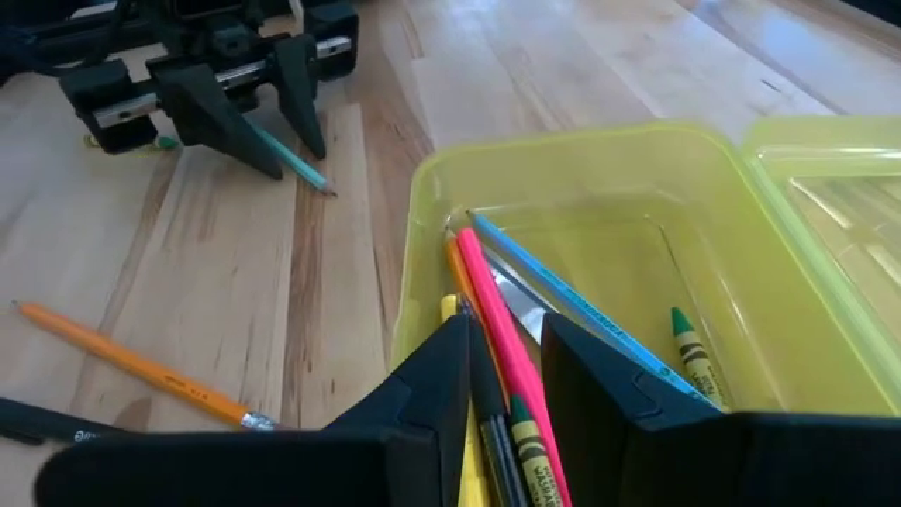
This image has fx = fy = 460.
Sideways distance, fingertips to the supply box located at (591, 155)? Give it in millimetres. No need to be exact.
53 mm right

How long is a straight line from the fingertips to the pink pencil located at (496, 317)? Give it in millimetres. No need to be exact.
roughly 71 mm

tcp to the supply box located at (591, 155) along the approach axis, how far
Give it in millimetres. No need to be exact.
roughly 126 mm

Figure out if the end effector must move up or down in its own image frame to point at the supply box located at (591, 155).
up

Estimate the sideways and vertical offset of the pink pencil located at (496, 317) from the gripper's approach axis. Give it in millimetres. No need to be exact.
4 mm right / 30 mm down

